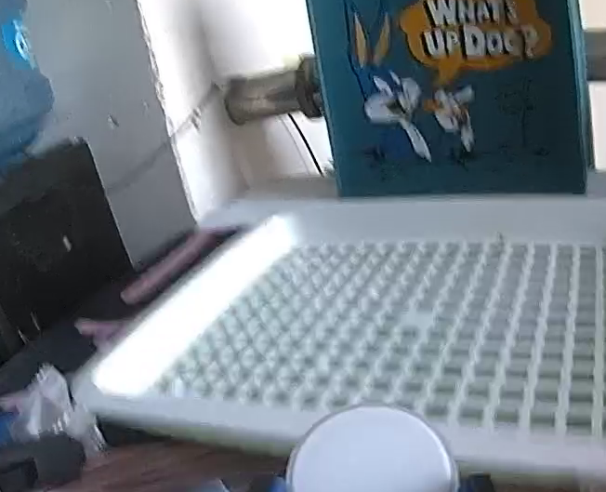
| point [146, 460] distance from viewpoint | 27 centimeters |
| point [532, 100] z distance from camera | 48 centimeters |
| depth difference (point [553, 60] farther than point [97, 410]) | 19 centimeters |
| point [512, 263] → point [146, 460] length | 25 centimeters |
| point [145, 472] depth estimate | 26 centimeters |
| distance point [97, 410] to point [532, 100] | 43 centimeters |
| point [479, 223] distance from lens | 39 centimeters |
